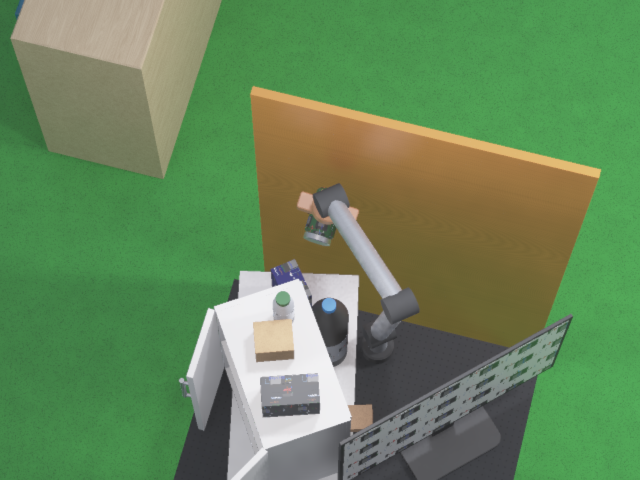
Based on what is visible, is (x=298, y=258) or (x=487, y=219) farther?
(x=298, y=258)

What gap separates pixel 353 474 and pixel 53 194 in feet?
5.270

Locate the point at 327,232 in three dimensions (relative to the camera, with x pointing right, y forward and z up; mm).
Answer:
(17, 4064, 17)

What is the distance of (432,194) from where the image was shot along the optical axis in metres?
4.068

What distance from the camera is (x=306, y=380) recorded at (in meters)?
3.606

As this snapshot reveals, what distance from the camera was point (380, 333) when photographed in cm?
391.6

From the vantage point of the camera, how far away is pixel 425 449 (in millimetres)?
4043

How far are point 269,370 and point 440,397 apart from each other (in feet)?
1.178

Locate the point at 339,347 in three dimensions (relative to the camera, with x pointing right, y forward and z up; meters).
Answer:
(0.044, 4.007, -0.241)

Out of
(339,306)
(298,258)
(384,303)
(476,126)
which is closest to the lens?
(384,303)

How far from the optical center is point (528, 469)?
4.823 metres

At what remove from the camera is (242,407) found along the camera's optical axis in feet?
13.371

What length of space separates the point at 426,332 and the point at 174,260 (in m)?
1.116

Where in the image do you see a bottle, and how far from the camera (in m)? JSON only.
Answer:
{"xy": [333, 327], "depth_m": 3.893}

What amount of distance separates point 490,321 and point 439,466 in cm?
78.3

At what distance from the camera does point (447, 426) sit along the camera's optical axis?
13.259ft

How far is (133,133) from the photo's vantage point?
4.882 metres
